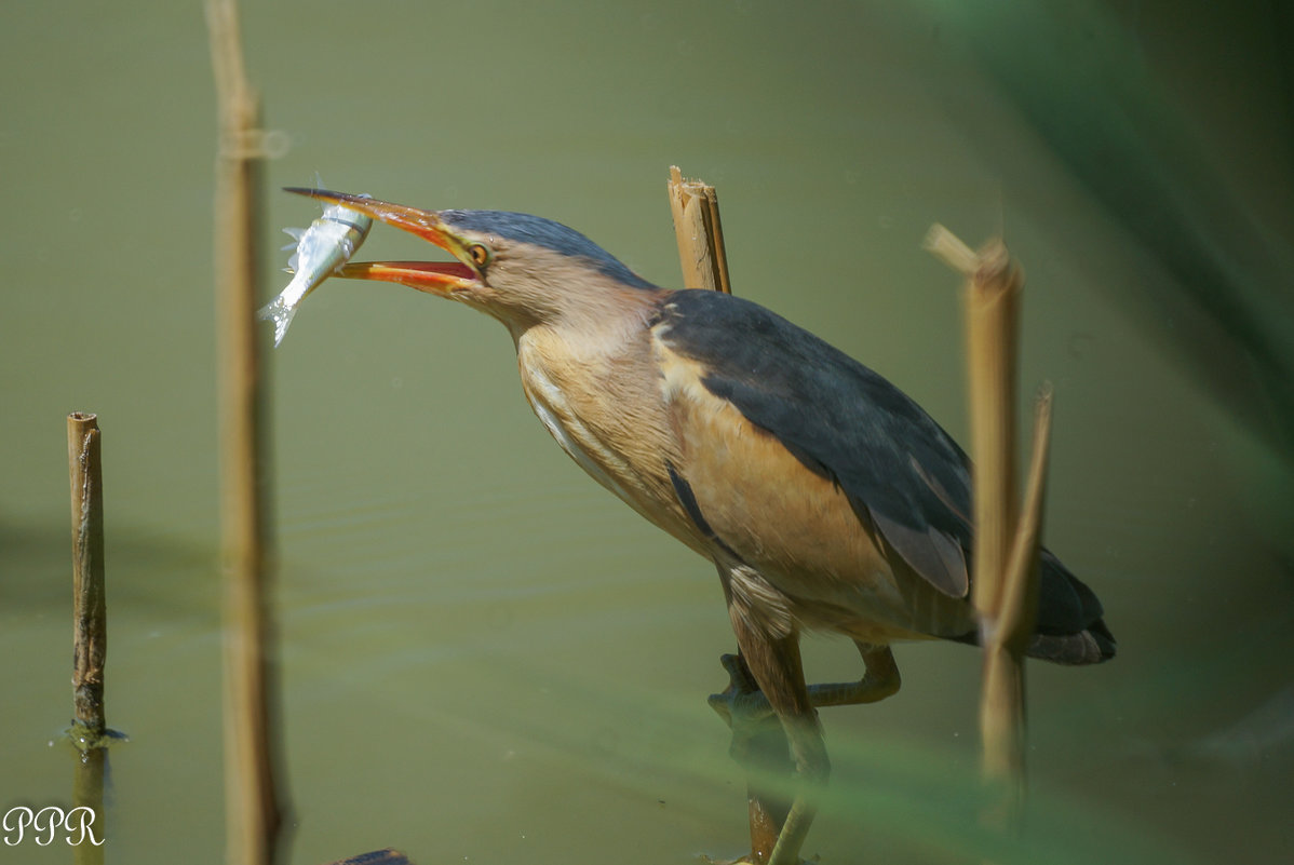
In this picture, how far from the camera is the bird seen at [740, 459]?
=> It's 49.1 centimetres away.
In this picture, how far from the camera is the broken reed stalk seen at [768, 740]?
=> It's 56.5 centimetres away.
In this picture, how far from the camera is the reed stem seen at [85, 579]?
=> It's 60.4 centimetres away.
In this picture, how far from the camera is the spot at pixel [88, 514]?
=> It's 60.0 centimetres away.
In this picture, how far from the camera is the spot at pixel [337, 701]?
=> It's 70.7 centimetres away.
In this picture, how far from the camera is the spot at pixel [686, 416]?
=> It's 49.2 centimetres away.
